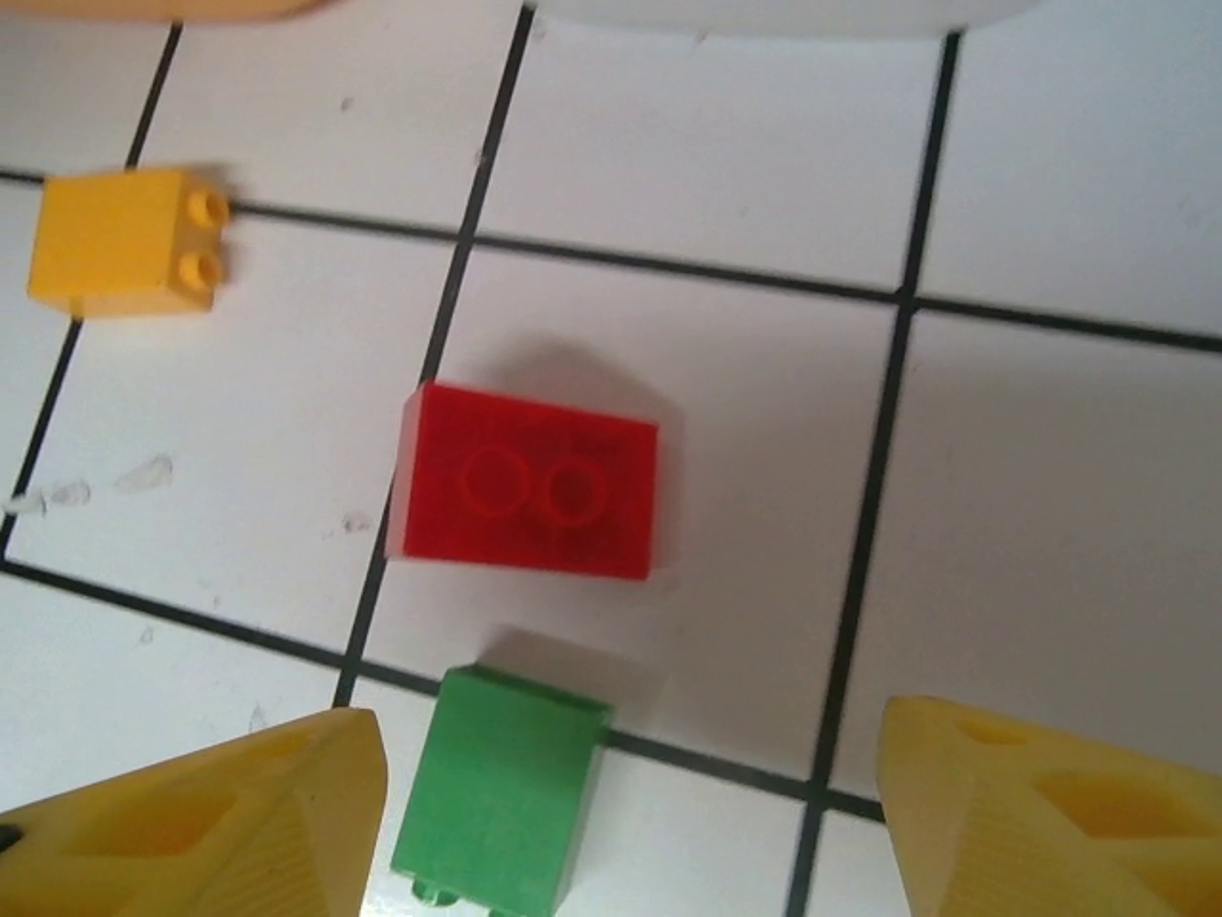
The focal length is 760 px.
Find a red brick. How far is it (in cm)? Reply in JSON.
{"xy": [531, 488], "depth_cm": 14.2}
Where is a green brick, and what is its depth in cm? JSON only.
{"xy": [501, 784], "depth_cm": 13.9}
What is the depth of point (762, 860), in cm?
14.2
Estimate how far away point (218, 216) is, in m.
0.185
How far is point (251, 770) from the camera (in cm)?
7.3
